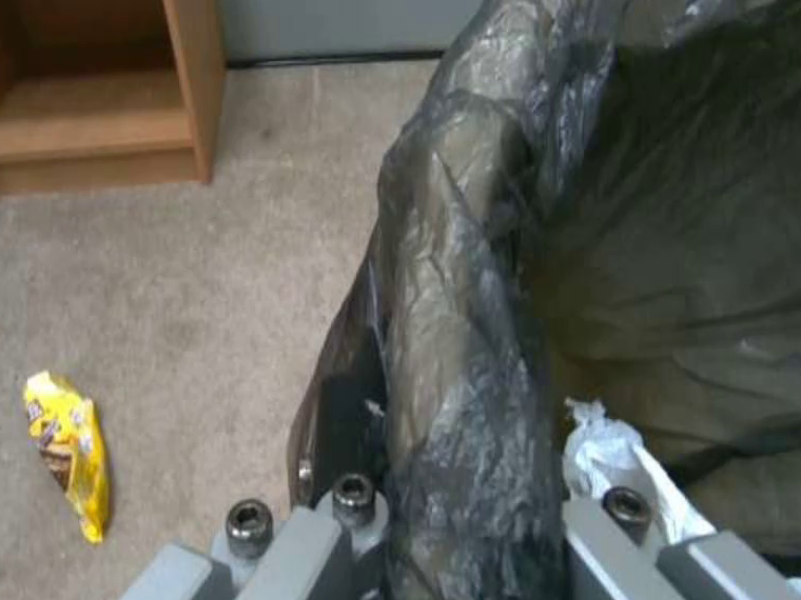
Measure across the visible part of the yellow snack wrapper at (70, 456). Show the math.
Actual size ≈ 7.2 cm
Opposite edges: (46, 463), (104, 449)
Apparent size = √((104 − 46)² + (463 − 449)²) = 60 px
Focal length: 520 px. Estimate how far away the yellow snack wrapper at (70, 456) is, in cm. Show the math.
Depth = focal length × actual size ÷ apparent size = 520 × 7.2 ÷ 60 = 62.4 cm
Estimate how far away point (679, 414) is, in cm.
25.4
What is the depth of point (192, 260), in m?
0.786
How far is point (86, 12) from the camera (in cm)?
99.9
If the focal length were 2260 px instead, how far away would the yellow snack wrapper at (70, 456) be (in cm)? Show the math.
Depth = focal length × actual size ÷ apparent size = 2260 × 7.2 ÷ 60 = 271.2 cm
